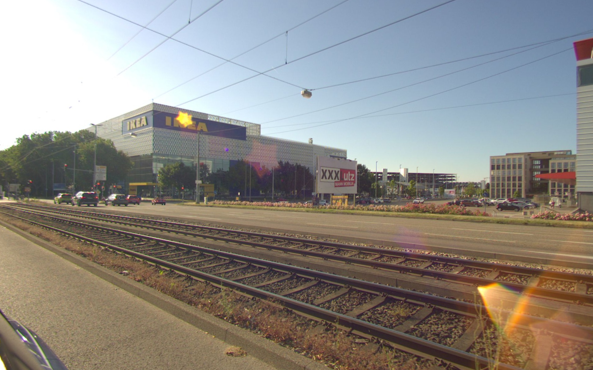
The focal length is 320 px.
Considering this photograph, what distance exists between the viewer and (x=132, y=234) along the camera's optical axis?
39.2 ft

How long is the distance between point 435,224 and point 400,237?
7.22 meters

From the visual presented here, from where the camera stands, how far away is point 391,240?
413 inches

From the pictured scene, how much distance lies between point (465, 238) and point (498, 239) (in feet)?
3.51

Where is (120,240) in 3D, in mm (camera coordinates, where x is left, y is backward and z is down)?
(6209, -11401, 1893)

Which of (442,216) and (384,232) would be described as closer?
(384,232)

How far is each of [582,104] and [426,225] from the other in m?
56.4

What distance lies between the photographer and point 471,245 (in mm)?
9560

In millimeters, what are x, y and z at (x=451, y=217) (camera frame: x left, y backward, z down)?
(-10502, -21998, 2156)

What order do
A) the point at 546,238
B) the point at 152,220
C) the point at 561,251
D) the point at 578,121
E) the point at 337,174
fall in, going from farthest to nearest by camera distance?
the point at 578,121 → the point at 337,174 → the point at 152,220 → the point at 546,238 → the point at 561,251

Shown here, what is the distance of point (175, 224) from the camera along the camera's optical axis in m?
16.0

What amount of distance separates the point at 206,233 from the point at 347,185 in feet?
96.9

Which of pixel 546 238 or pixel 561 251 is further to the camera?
pixel 546 238

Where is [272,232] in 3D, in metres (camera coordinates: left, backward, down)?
(0.99, -13.09, 1.86)

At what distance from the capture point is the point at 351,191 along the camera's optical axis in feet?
137

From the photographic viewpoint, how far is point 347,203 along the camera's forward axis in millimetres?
41171

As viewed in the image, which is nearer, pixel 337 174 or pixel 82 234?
pixel 82 234

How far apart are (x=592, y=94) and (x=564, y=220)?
162ft

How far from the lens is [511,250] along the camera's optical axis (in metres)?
8.71

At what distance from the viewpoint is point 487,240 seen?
10.8 metres

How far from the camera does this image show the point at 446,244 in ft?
32.6

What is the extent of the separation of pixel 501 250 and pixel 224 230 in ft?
31.2

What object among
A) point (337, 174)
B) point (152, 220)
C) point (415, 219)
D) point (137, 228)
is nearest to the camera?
point (137, 228)
